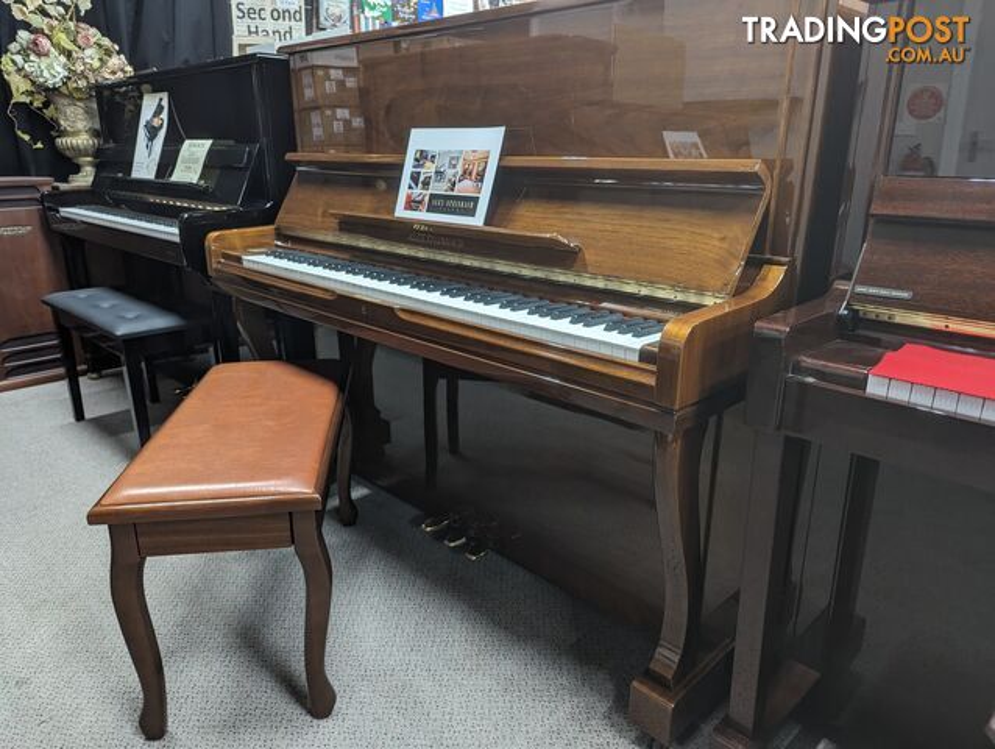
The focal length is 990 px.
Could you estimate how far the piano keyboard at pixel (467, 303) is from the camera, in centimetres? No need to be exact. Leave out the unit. 231
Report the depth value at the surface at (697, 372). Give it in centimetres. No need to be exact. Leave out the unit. 191
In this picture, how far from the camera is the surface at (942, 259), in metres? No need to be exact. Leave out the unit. 1.86
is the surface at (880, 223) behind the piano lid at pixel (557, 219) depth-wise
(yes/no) no
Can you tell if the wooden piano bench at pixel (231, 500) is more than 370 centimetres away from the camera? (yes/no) no
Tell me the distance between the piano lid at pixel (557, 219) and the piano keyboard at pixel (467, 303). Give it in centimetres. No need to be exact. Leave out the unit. 33
